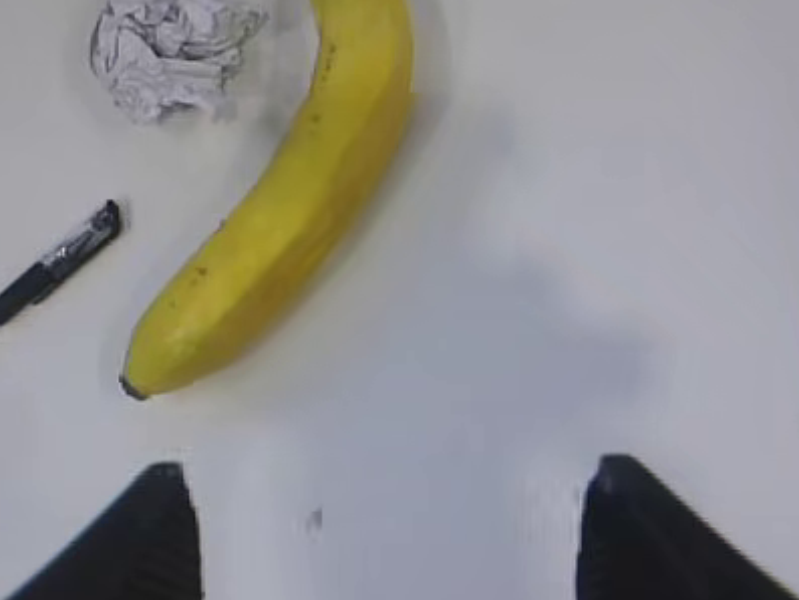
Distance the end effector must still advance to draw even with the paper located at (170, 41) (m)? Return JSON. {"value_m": 0.28}
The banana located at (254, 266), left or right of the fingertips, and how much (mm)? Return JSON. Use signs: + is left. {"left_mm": 41}
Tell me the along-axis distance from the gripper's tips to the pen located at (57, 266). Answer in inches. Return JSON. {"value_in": 11}
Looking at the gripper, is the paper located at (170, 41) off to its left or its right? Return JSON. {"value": "left"}
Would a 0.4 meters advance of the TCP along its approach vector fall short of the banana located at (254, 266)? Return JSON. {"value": false}
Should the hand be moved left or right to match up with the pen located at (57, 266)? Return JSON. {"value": "left"}
